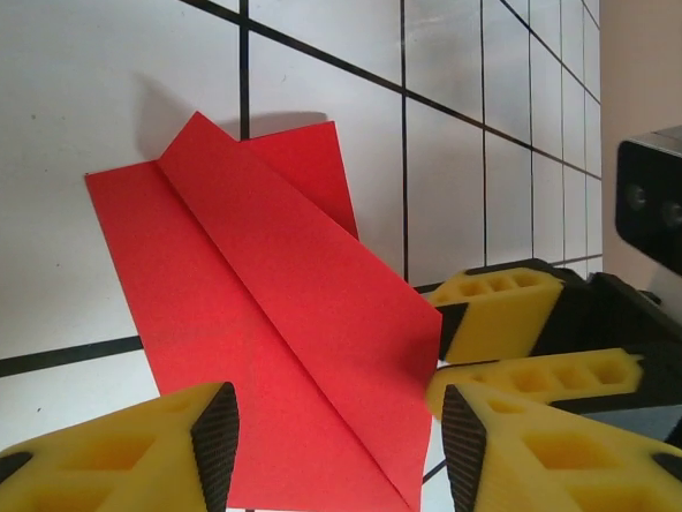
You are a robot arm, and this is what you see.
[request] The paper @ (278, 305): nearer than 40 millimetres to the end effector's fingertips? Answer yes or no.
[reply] no
